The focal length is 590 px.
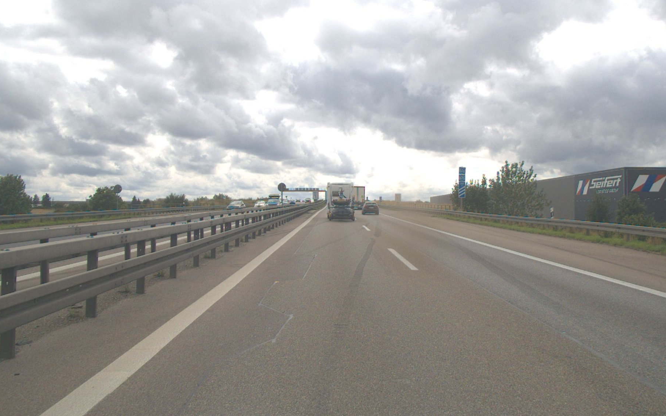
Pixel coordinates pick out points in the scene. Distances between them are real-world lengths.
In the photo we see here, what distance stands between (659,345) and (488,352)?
6.50 ft

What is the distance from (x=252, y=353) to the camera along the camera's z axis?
592 cm

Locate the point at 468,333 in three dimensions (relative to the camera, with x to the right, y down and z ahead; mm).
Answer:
(1590, 1402, 6936)

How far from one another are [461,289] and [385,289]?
1.28 metres

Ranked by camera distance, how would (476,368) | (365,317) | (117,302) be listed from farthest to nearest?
(117,302), (365,317), (476,368)

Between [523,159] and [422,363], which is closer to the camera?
[422,363]

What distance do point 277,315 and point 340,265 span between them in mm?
6175

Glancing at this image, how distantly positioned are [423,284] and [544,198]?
52797 mm

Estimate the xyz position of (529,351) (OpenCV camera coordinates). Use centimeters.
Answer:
(200, 139, 599)

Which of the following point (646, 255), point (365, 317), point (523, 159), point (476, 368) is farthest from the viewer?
point (523, 159)

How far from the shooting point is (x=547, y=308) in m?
8.42

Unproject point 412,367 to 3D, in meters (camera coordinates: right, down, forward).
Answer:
(0.72, 1.37, 5.36)

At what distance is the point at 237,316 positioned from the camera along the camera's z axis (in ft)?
25.5

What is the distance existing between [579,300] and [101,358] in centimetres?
707

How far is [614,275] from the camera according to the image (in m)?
12.6

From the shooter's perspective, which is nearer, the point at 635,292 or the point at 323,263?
the point at 635,292

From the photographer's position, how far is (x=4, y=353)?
5.67 metres

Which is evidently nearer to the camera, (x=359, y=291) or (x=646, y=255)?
(x=359, y=291)

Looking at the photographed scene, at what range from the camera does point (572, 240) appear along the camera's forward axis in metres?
23.5

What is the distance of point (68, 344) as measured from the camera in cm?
626

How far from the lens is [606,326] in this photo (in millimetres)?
7326

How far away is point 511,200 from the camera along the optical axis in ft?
204

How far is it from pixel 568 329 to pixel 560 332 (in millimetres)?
178
